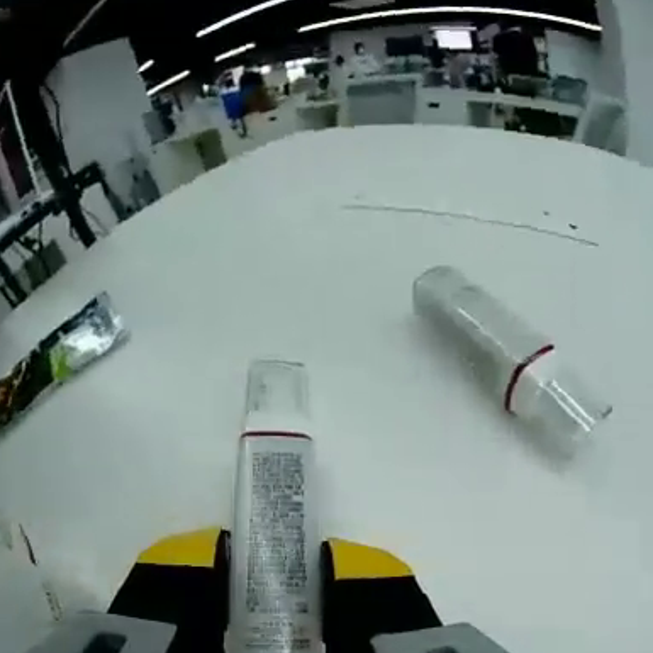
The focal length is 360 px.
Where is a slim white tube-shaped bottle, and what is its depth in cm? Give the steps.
Pixel: (275, 526)
Edges: (234, 517), (316, 517)
Size in pixels = 316 - 234 = 82 px
Physical size: about 2.5 cm
Distance from the camera = focal length * physical size / size in pixels = 360 * 2.5 / 82 = 11.0 cm
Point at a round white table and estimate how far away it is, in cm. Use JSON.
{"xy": [396, 255], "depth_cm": 25.5}
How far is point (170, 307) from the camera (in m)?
0.29
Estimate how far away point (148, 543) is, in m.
0.14
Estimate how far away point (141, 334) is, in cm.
27.4
